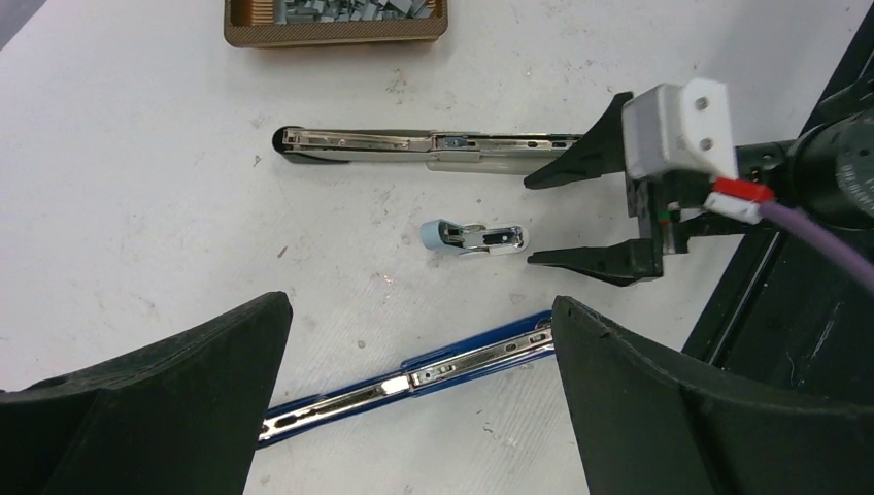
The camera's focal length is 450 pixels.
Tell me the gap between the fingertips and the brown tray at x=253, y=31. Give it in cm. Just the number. 35.3
